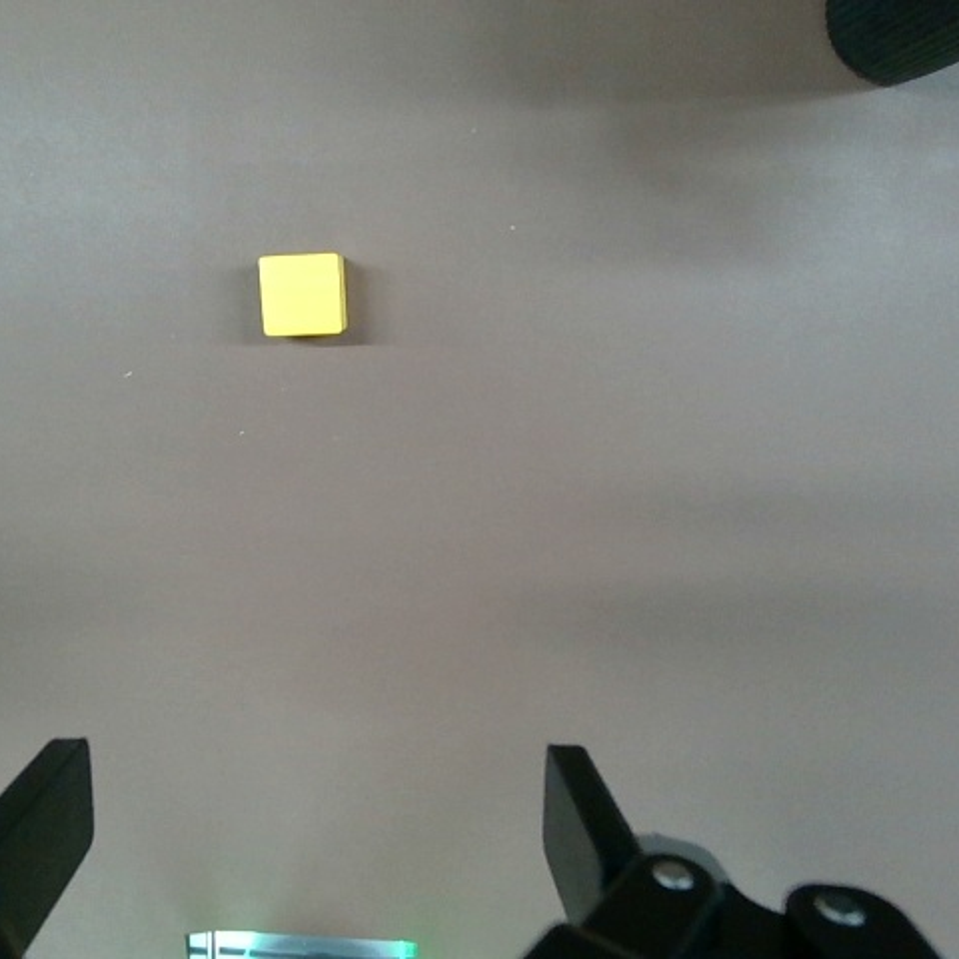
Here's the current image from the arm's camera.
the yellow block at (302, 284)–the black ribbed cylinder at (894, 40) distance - 361mm.
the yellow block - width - 51mm.
